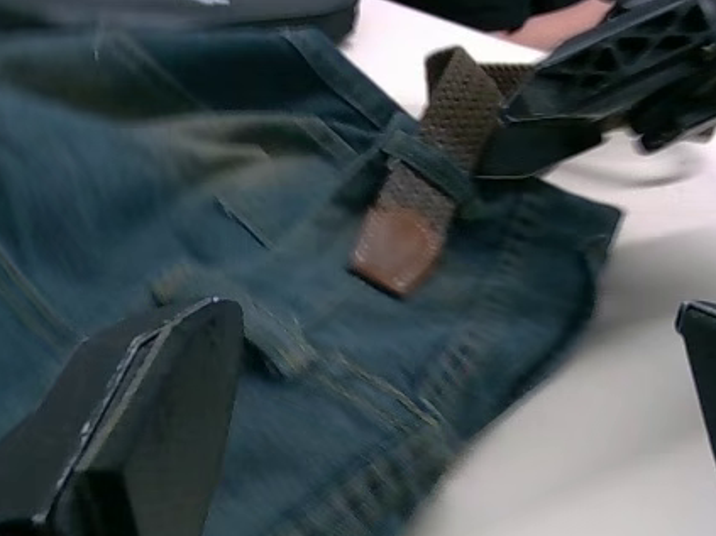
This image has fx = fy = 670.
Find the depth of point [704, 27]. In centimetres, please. 22.0 cm or so.
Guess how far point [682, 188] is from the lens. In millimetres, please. That's 369 mm.
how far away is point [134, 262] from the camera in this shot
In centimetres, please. Point [134, 262] sits about 22.8 cm away.
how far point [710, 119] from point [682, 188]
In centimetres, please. It's about 13.4 cm.
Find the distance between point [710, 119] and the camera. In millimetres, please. About 246 mm.
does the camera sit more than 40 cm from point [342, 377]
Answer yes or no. No
